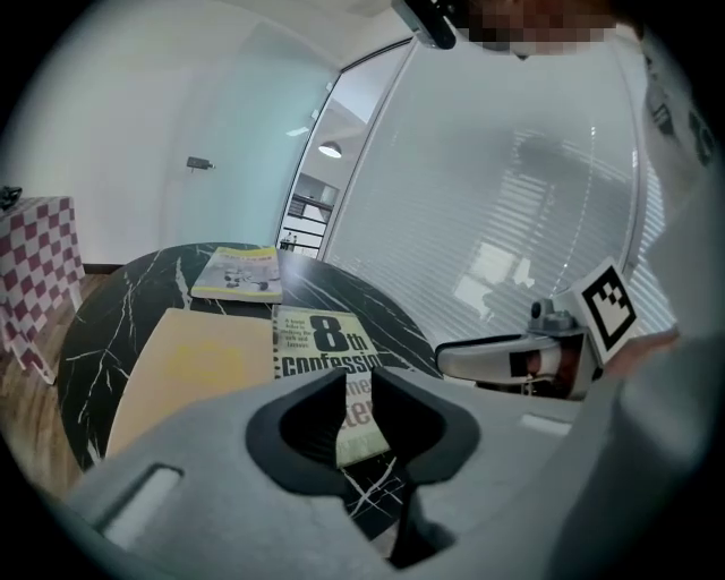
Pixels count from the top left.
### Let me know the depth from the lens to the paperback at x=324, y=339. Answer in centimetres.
26.7 cm

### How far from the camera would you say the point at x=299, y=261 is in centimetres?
62.7 cm

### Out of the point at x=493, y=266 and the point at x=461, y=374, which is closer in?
the point at x=461, y=374

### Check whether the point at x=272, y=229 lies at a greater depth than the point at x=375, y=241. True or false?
true

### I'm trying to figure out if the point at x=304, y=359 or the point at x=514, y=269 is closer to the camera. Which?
the point at x=304, y=359

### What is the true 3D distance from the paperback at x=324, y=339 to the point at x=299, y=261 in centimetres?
44.4 cm

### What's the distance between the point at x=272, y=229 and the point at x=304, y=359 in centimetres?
167.1 cm

